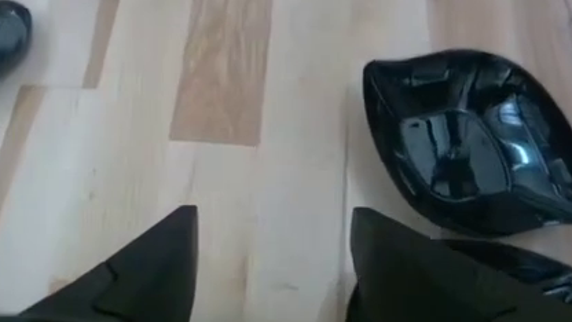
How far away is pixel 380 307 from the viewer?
3.68 inches

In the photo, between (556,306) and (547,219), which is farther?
(547,219)

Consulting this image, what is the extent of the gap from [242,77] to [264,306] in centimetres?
11.7

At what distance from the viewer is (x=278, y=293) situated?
0.201 meters

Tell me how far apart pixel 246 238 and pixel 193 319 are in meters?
0.043

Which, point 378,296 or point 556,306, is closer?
point 556,306

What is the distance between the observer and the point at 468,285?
71mm

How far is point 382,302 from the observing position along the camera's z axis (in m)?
0.092

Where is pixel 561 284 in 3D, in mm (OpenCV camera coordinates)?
(105, 47, 186)

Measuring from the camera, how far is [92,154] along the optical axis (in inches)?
8.62

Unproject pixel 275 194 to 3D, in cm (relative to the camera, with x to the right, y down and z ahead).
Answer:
(-0.6, 1.6, 21.7)

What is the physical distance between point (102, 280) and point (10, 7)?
0.240 metres

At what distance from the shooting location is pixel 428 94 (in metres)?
0.214

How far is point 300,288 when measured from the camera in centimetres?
20.3

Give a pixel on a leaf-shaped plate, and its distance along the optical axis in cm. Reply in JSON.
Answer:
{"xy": [487, 146], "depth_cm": 20.8}

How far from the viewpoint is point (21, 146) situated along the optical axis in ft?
0.718

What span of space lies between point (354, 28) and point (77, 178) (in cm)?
16.9

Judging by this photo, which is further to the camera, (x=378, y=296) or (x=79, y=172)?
(x=79, y=172)
